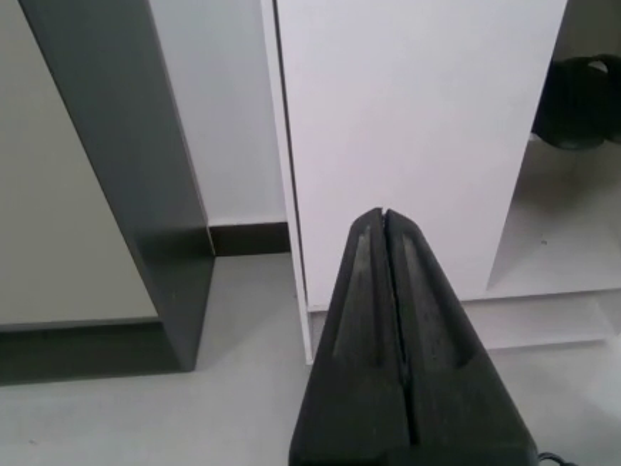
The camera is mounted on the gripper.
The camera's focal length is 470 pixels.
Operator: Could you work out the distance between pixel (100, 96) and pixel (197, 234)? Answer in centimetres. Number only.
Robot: 35.2
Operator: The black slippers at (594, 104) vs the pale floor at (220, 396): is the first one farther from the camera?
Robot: No.
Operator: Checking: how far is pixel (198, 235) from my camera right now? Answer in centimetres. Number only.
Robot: 81.1
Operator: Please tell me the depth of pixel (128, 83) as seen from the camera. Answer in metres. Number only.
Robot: 0.561
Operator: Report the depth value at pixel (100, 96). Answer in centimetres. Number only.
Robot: 49.1
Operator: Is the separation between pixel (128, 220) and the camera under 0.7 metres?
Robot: Yes.
